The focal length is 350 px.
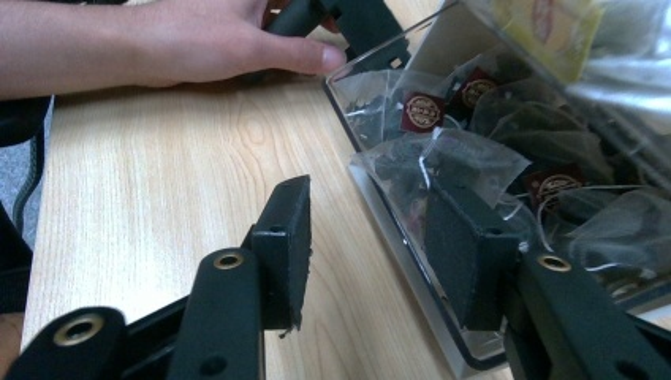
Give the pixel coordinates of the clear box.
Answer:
(410, 262)

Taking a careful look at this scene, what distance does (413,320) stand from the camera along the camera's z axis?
177 mm

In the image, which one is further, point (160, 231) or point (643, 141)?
point (160, 231)

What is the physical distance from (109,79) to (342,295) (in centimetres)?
19.3

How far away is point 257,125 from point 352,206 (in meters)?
0.090

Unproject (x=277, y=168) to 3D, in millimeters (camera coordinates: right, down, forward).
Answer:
(-37, -14, 222)

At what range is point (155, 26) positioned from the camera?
7.81 inches

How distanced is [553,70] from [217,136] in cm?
20.0

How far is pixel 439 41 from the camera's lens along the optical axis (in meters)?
0.161

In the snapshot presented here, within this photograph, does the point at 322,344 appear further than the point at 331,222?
No

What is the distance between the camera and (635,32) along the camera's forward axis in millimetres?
62

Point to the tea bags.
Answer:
[467, 167]

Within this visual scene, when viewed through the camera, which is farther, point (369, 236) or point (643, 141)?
point (369, 236)

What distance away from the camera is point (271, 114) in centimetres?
25.1

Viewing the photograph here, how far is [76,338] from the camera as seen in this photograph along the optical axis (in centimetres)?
5.4

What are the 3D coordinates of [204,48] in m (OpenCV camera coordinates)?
(-0.078, -0.085, 0.206)

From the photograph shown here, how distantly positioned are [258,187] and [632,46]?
0.182m

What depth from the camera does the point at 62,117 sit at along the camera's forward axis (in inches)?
8.80

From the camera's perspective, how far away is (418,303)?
182 mm
